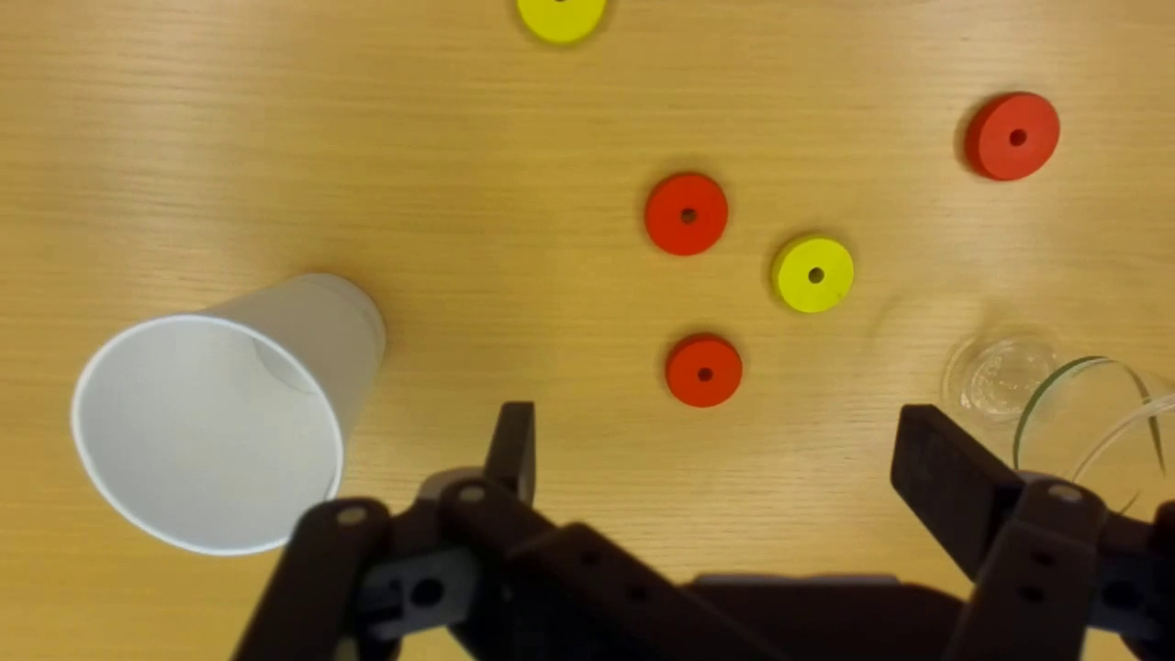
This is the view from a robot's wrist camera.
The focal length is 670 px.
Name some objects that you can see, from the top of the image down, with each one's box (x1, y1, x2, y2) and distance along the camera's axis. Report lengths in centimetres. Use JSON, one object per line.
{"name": "red disc", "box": [966, 93, 1060, 181], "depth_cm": 29.5}
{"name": "red disc", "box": [644, 174, 729, 256], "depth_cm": 30.9}
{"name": "yellow disc", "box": [773, 237, 855, 313], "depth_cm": 31.6}
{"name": "white plastic cup", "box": [72, 274, 386, 555], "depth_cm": 26.6}
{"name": "red disc", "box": [666, 334, 743, 408], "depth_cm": 33.3}

